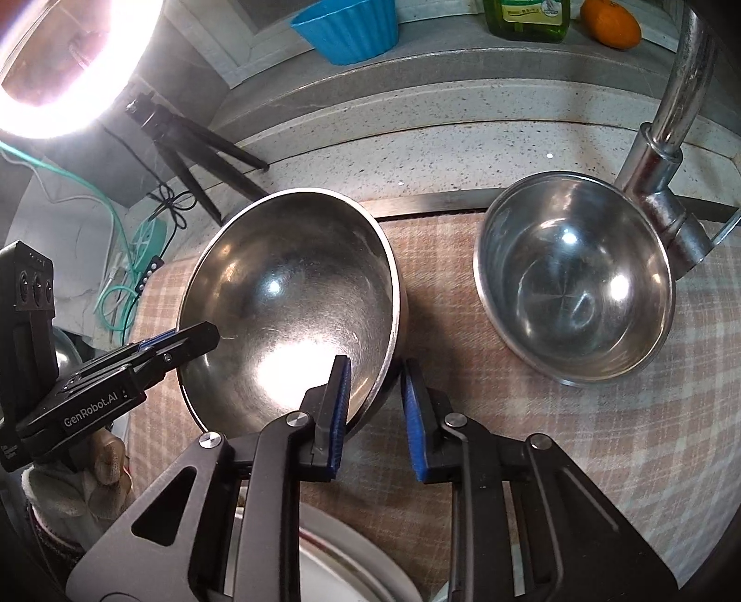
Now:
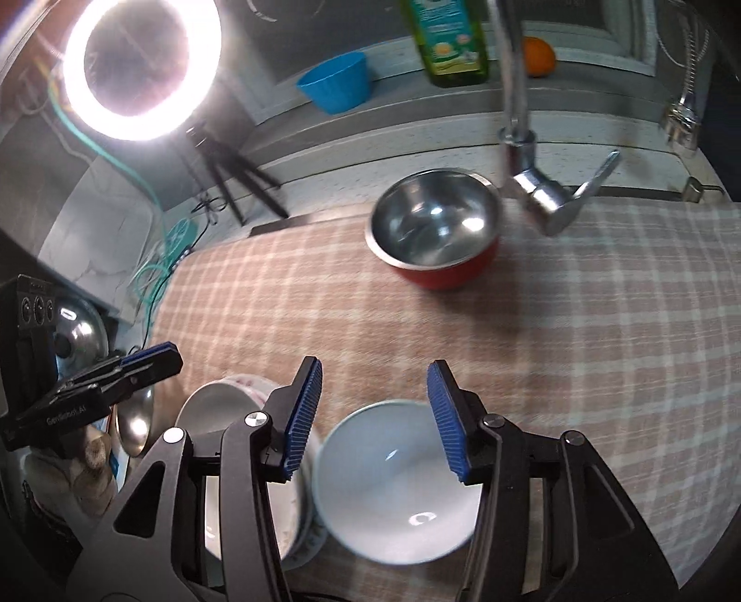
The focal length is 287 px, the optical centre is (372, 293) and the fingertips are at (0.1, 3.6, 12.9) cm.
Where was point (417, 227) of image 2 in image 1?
[531, 253]
